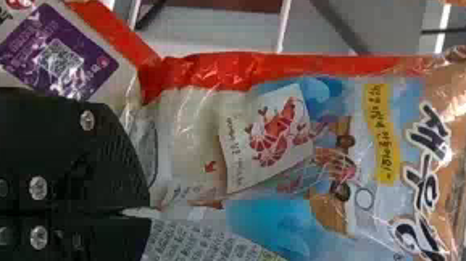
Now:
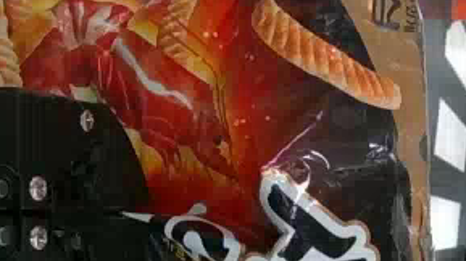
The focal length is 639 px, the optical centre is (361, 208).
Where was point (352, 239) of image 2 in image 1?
out of view
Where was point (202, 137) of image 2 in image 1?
out of view
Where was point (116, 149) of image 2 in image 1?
moved
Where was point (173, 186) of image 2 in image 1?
out of view
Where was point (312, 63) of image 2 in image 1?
out of view
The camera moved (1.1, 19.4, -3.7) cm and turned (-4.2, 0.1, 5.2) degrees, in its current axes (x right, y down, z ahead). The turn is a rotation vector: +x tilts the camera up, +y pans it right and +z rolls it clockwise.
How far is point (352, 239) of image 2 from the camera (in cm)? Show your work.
Match in image 1: out of view, so can't triangulate
Depth by eye ≈ 14.7 cm
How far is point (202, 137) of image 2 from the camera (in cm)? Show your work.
Match in image 1: out of view, so can't triangulate
Depth by eye ≈ 15.2 cm
